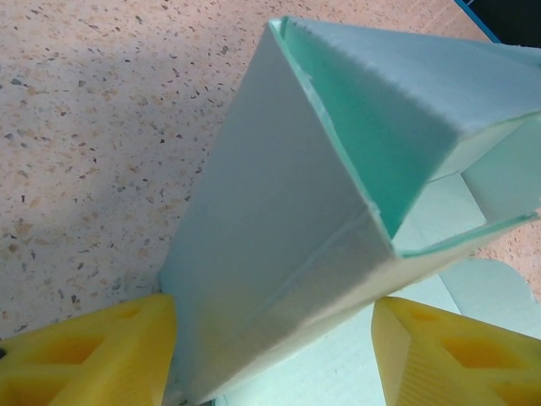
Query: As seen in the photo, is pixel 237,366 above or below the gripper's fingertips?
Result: below
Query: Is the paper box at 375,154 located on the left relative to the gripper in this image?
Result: no
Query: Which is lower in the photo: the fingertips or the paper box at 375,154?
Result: the fingertips
